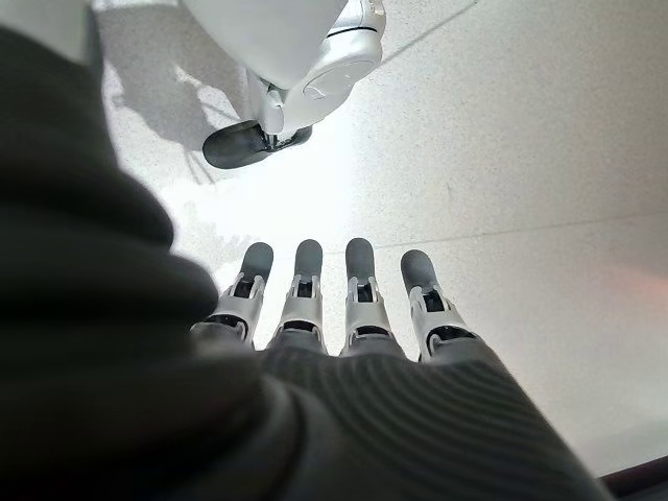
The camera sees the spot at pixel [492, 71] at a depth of 557 mm.
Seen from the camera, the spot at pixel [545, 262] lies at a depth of 672 mm.
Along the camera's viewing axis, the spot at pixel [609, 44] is 571 mm out.
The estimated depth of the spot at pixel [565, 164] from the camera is 619 mm.
